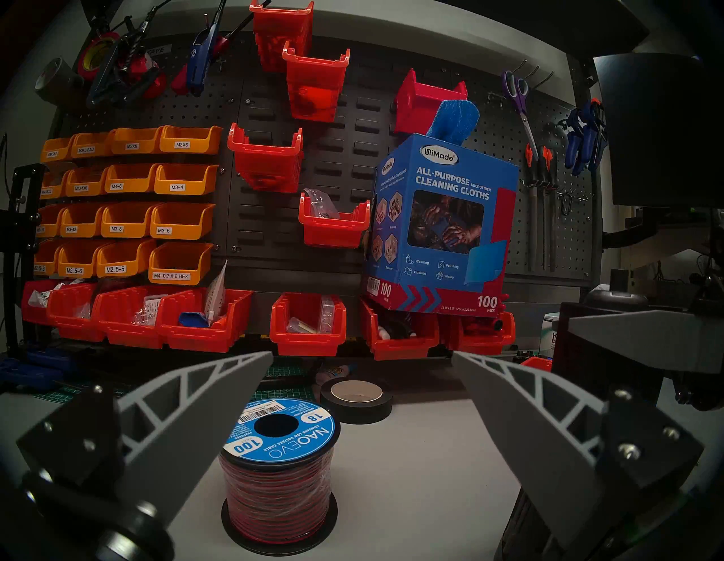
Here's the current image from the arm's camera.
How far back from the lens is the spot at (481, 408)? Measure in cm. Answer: 9.0 cm or so.
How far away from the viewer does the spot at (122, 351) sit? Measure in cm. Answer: Around 45.5 cm.
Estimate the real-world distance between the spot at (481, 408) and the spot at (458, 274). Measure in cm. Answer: ~31.4 cm
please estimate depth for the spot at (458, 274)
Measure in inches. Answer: It's 15.1 in away.
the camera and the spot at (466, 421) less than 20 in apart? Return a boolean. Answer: True
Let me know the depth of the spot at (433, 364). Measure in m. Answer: Close to 0.631 m.
